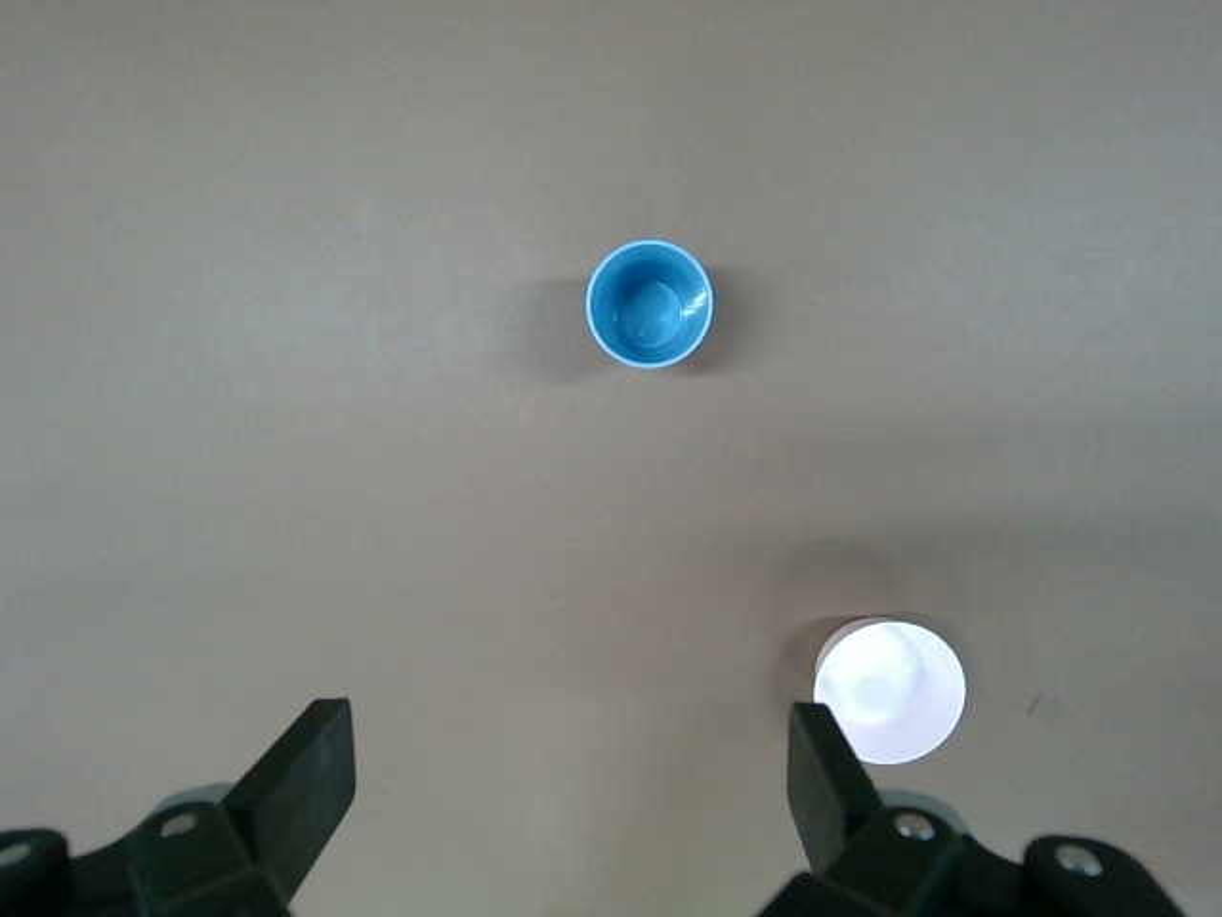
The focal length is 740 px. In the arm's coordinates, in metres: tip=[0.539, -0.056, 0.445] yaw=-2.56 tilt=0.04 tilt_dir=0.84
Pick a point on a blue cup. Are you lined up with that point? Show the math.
Blue cup: pixel (652, 291)
Going straight down, the gripper lands at: (625, 489)
Gap right in the picture ≈ 0.024 m
Gap up in the picture ≈ 0.154 m
Picture right, in the arm's axes = (cos(yaw), sin(yaw)) = (cos(-2.56), sin(-2.56)) = (-0.836, -0.549)
Picture up, in the arm's axes = (-sin(yaw), cos(yaw)) = (0.549, -0.836)
Move = gap right · picture right + gap up · picture up = 0.024 · (-0.836, -0.549) + 0.154 · (0.549, -0.836) = (0.064, -0.142) m
New position = tip + move = (0.539, -0.056) + (0.064, -0.142) = (0.603, -0.198) m
Length of the move = √(0.064² + (-0.142)²) = 0.156 m
Lined up (within 0.02 m)? 0.156 ≥ 0.02, so no
